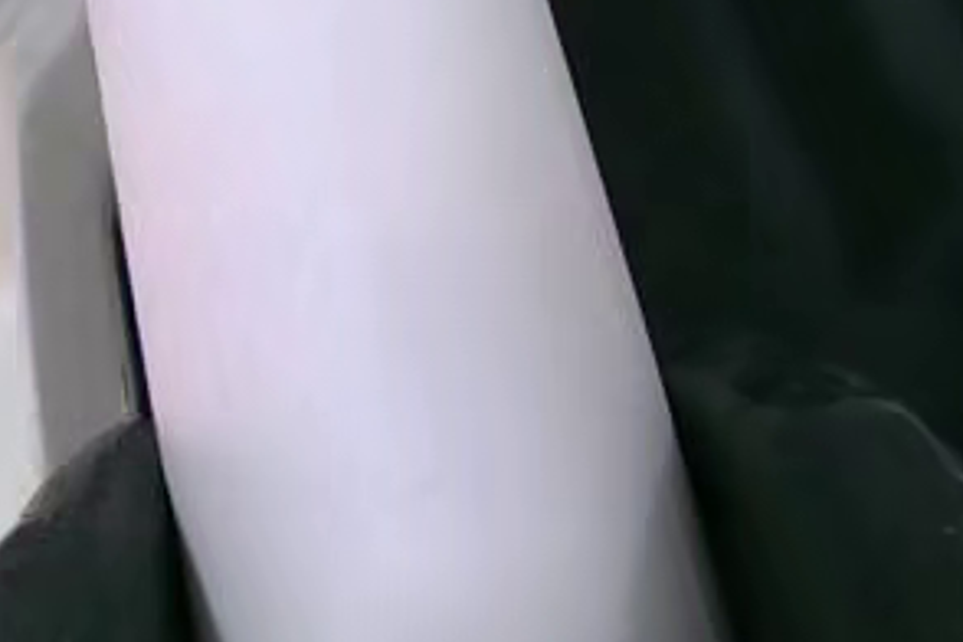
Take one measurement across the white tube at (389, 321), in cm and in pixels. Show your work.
Real span ~ 3.1 cm
Opposite edges: (150, 366), (626, 277)
Span in the image = sqrt((626 - 150)**2 + (366 - 277)**2) = 484 px
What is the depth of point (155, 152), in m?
0.090
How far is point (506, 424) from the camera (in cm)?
7.6
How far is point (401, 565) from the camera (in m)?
0.073
